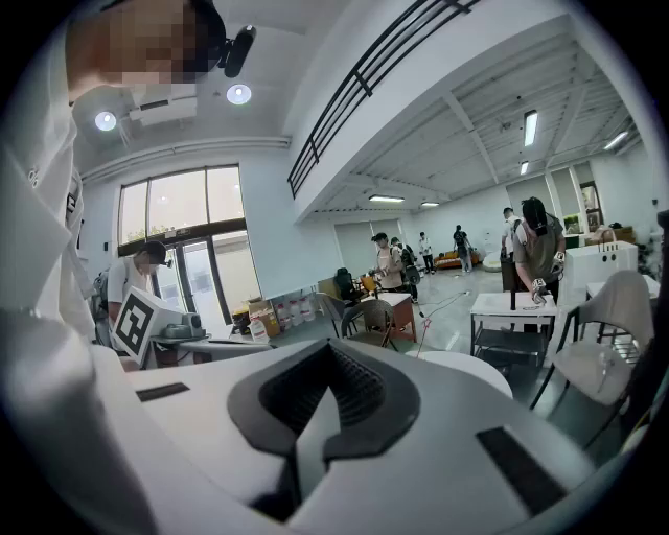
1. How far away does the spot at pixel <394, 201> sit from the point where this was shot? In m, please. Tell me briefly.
Approximately 3.74 meters.
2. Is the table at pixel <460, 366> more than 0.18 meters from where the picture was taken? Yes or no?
Yes.
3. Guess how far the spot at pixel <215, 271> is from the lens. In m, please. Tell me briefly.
Looks like 3.41 meters.
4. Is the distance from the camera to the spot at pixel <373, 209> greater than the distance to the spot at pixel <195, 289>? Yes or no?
Yes.
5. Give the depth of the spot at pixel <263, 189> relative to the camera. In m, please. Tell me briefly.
Roughly 3.90 meters.
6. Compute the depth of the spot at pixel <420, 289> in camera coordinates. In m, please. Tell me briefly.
Estimated at 4.23 meters.
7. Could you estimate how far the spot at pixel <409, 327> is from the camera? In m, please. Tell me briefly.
Depth: 2.36 meters.
